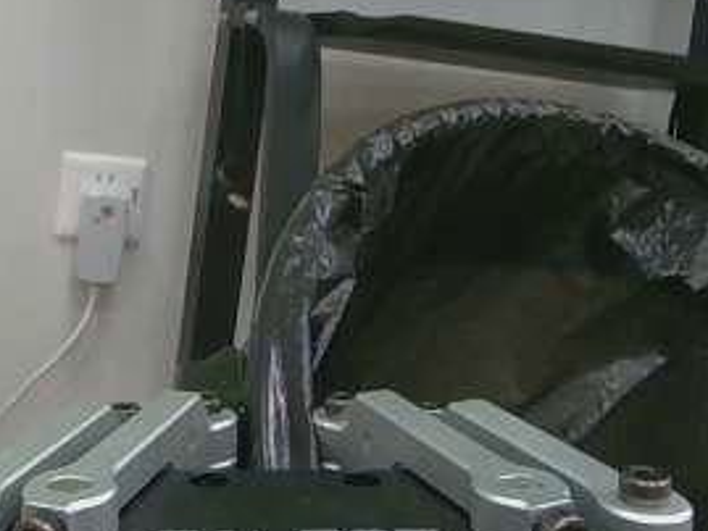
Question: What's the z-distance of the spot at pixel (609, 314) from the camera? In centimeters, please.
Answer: About 29.6 cm from the camera.

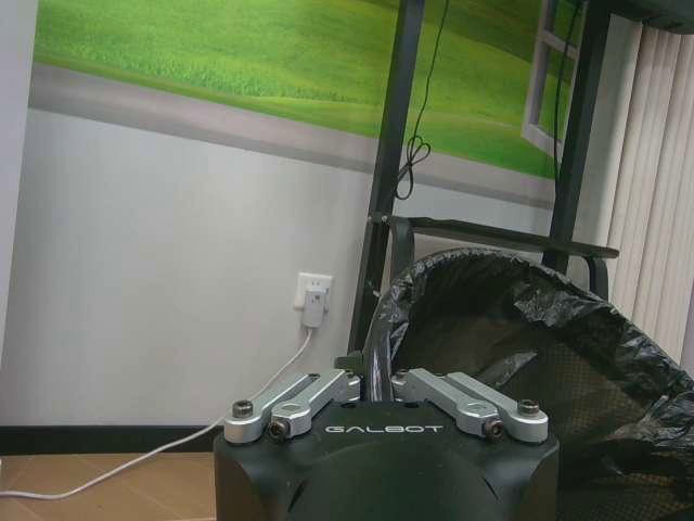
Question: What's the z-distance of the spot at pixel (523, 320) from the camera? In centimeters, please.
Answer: About 28.0 cm from the camera.

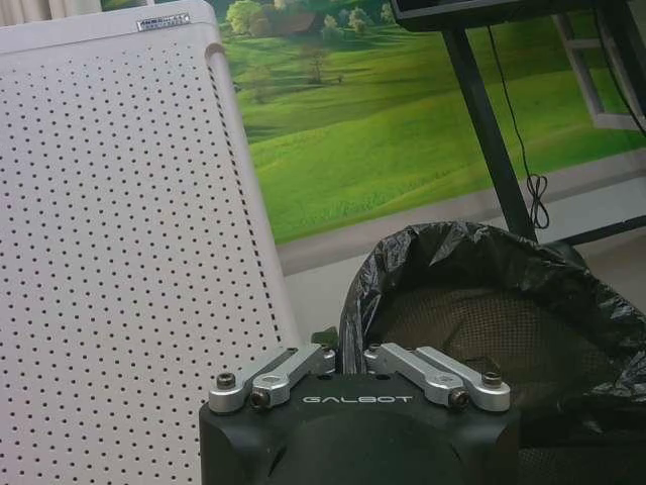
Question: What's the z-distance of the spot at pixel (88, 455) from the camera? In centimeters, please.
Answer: About 44.2 cm from the camera.

